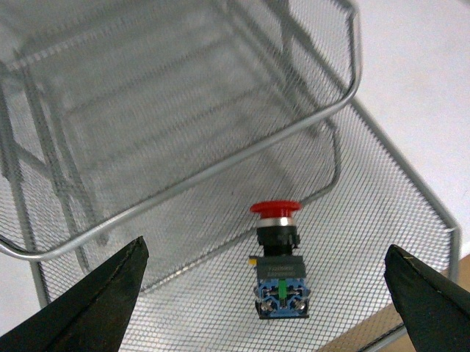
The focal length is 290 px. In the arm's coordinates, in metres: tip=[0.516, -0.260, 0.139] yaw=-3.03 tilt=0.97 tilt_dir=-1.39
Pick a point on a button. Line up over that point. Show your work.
Button: pixel (279, 273)
Going straight down, the gripper lands at: (260, 279)
Error right in the picture ≈ 0.012 m
Error up in the picture ≈ 0.004 m
Picture right, in the arm's axes = (cos(yaw), sin(yaw)) = (cos(-3.03), sin(-3.03)) = (-0.994, -0.111)
Picture up, in the arm's axes = (-sin(yaw), cos(yaw)) = (0.111, -0.994)
Move = error right * picture right + error up * picture up = 0.012 * (-0.994, -0.111) + 0.004 * (0.111, -0.994) = (-0.011, -0.005) m
New position = tip + move = (0.516, -0.260) + (-0.011, -0.005) = (0.505, -0.265) m
Length of the move = sqrt((-0.011)^2 + (-0.005)^2) = 0.012 m
Lined up before the move (within 0.02 m)? 0.012 < 0.02, so yes
